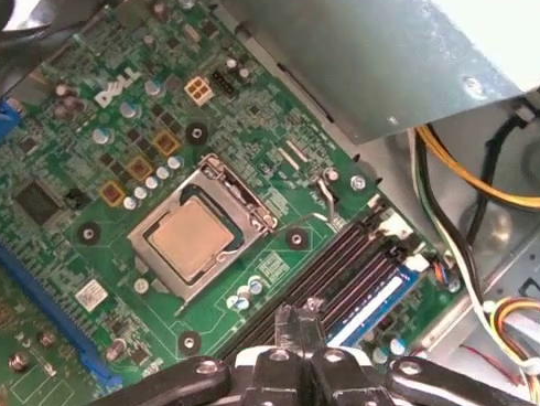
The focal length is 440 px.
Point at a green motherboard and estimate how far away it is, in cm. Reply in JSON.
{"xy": [160, 128], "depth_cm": 22.7}
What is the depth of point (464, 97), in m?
0.111
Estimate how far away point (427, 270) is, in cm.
22.5
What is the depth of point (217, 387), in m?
0.091
